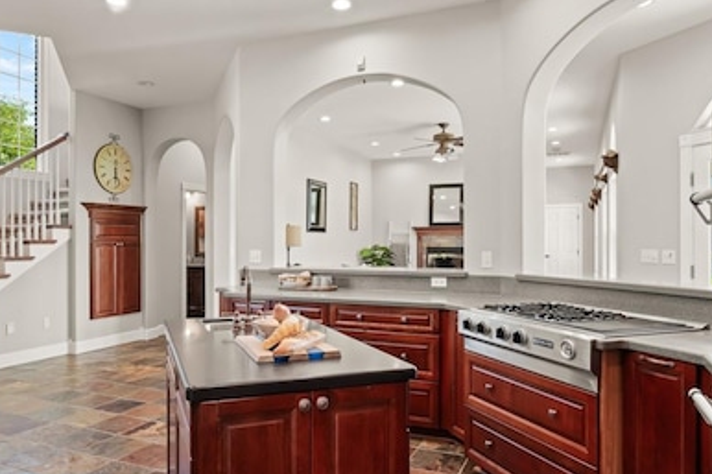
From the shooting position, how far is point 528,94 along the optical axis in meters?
3.66

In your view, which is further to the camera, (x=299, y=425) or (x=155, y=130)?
(x=155, y=130)

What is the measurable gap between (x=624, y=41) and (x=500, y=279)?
2.52 meters

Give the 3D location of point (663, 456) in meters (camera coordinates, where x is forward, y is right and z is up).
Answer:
(2.04, 1.15, -0.82)

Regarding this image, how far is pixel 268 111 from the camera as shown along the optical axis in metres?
4.63

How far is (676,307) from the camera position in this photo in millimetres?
2633

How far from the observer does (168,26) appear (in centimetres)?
433

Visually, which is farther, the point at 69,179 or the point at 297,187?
the point at 297,187

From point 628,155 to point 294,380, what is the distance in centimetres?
446

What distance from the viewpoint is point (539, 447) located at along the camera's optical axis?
8.26 feet

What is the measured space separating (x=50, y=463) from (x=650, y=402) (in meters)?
3.20

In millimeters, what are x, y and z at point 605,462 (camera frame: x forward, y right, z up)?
(2211, 1015, -917)

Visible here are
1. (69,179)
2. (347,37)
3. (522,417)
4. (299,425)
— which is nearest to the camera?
(299,425)

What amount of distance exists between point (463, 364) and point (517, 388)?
58 centimetres

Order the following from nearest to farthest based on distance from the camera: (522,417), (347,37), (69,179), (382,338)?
(522,417) < (382,338) < (347,37) < (69,179)

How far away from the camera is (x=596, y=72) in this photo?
5.47 metres

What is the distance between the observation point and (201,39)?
4598 mm

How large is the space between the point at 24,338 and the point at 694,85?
685cm

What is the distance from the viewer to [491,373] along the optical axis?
2.83 m

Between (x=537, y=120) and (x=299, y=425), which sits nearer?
(x=299, y=425)

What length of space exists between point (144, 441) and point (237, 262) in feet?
5.64

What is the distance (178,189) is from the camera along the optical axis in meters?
7.39

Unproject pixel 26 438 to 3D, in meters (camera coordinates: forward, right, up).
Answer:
(3.50, -2.22, -1.35)
